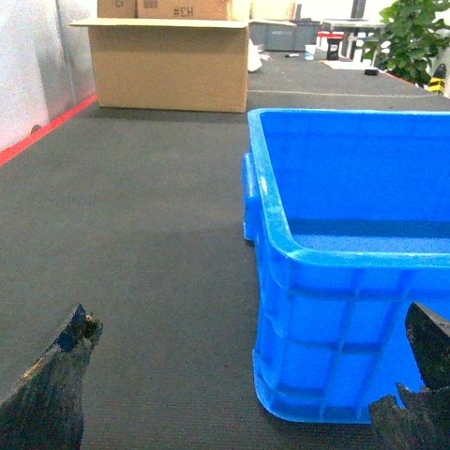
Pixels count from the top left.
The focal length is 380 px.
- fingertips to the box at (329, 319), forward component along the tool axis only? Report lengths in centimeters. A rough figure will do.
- 10 cm
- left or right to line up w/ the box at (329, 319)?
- right
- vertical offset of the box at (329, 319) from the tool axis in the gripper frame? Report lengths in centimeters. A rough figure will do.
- down: 10 cm
